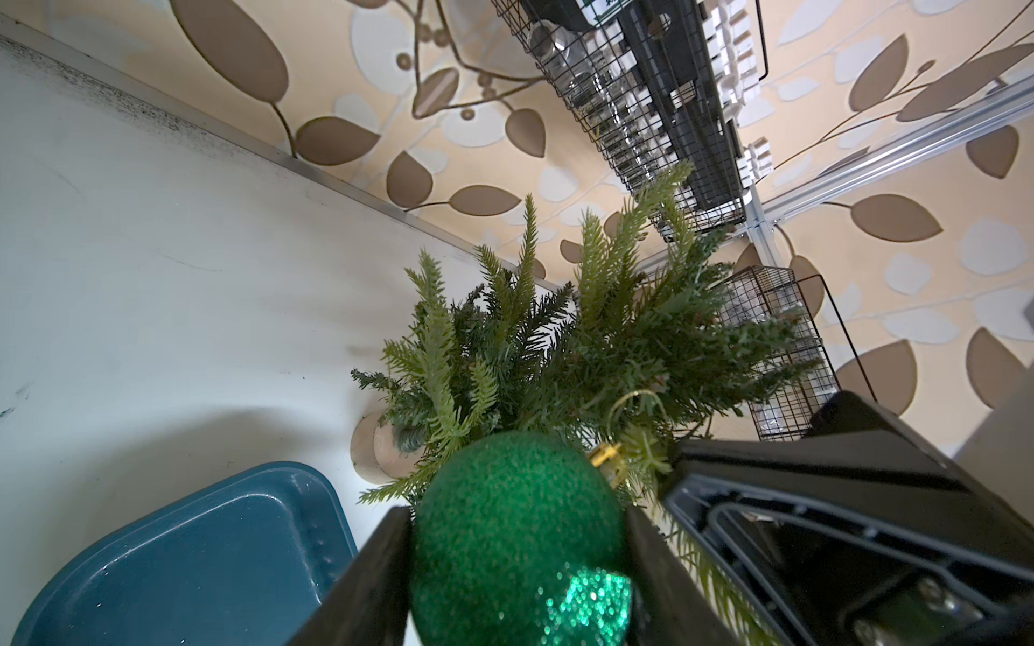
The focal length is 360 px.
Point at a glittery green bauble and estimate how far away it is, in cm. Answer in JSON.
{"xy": [518, 528], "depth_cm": 7.2}
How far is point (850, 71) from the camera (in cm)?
46.4
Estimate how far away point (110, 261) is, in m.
0.29
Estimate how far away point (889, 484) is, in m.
0.11
